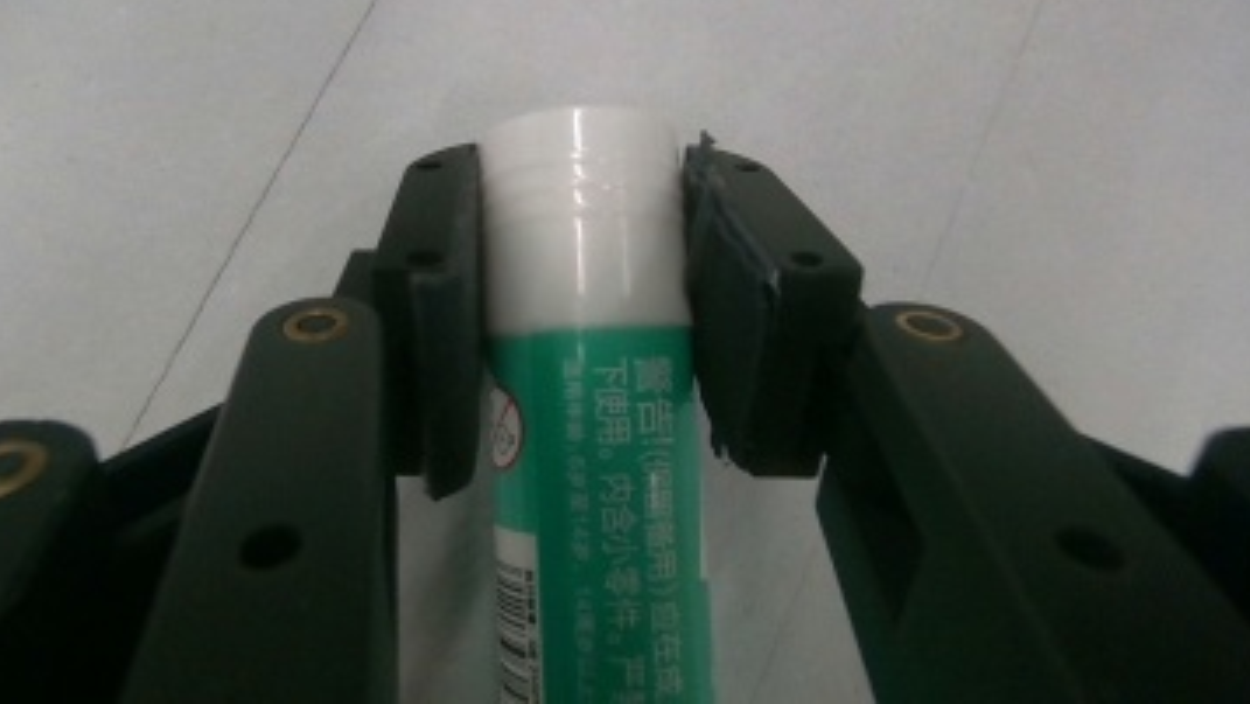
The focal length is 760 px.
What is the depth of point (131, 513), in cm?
6.7
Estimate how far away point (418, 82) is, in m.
0.112
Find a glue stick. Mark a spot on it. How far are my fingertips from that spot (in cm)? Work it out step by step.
Where the fingertips would meet: pixel (562, 250), depth ~ 10.8 cm
Glue stick: pixel (596, 537), depth ~ 7.7 cm
Ahead = object depth - fingertip depth = 7.7 - 10.8 = -3.1 cm
Right of the fingertips ~ 0.2 cm
Down from the fingertips ~ 3.1 cm
Straight-line distance = sqrt(ahead**2 + right**2 + down**2) = sqrt((-3.1)**2 + 0.2**2 + 3.1**2) = 4.4 cm
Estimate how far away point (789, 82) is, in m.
0.114
